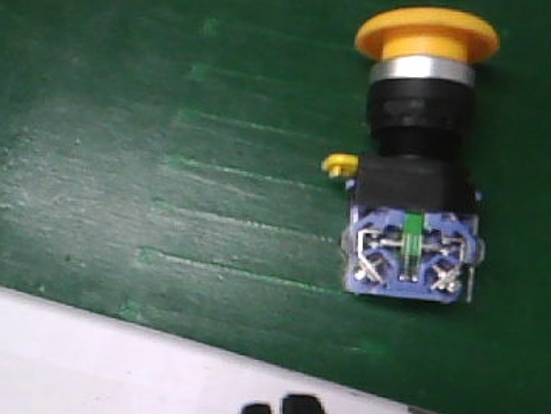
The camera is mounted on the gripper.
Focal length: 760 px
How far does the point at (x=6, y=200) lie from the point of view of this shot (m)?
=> 0.231 meters.
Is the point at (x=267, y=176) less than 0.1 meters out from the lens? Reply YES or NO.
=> NO.
